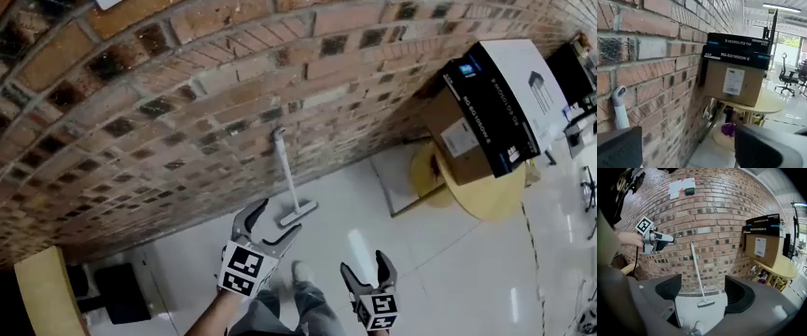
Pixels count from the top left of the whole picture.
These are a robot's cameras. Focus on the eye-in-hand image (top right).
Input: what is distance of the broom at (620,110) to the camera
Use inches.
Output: 8.9 in
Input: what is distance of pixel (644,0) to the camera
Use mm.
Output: 217 mm
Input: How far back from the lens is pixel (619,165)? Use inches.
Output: 2.8 in
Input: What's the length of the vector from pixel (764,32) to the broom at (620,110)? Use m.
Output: 2.330 m
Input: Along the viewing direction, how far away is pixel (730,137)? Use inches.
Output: 41.7 in
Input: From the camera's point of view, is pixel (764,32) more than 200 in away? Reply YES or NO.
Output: NO
